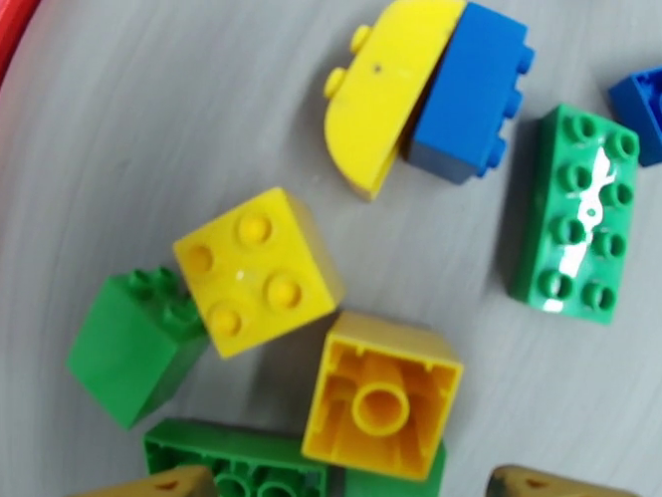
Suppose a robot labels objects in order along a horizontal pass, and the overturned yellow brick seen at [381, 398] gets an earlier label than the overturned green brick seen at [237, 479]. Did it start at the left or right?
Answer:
right
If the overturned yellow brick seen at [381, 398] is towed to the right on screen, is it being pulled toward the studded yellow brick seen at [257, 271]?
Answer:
no
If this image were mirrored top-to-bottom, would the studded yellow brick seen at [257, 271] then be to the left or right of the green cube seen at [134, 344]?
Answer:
right
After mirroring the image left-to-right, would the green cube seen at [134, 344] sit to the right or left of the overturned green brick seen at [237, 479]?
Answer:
right
